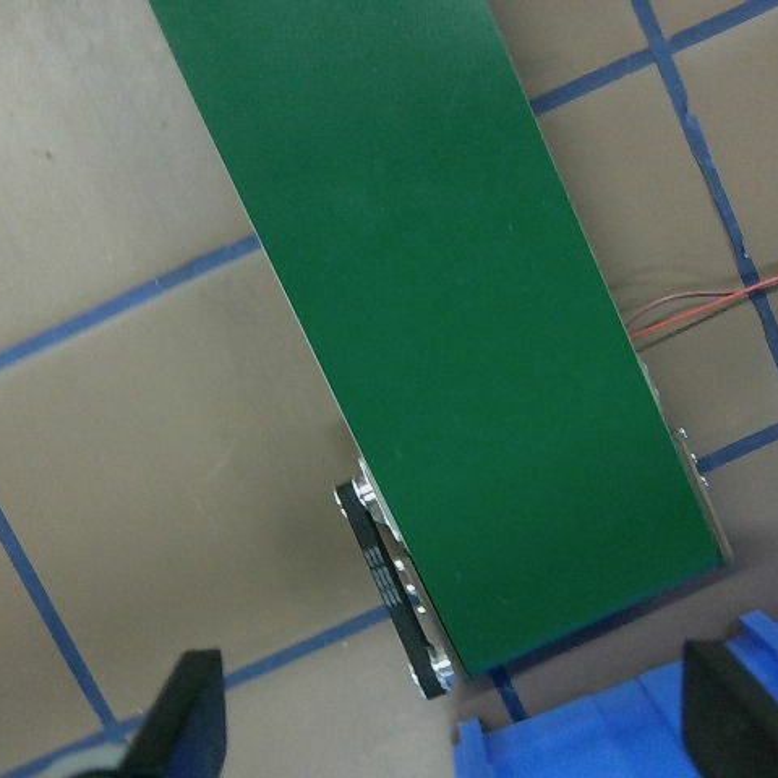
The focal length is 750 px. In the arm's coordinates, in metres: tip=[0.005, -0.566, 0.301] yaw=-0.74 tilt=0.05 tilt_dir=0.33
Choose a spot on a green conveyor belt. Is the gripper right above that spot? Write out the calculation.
Green conveyor belt: at (373, 125)
Where the gripper would land: (405, 473)
Offset right in the picture ≈ -0.013 m
Offset up in the picture ≈ 0.173 m
Picture right, in the arm's axes = (cos(yaw), sin(yaw)) = (cos(-0.74), sin(-0.74)) = (0.738, -0.674)
Picture up, in the arm's axes = (-sin(yaw), cos(yaw)) = (0.674, 0.738)
Move = offset right × picture right + offset up × picture up = -0.013 × (0.738, -0.674) + 0.173 × (0.674, 0.738) = (0.107, 0.136) m
Goal = tip + move = (0.005, -0.566) + (0.107, 0.136) = (0.112, -0.430) m
Distance to move = √(0.107² + 0.136²) = 0.173 m
Lined up (within 0.02 m)? 0.173 ≥ 0.02, so no
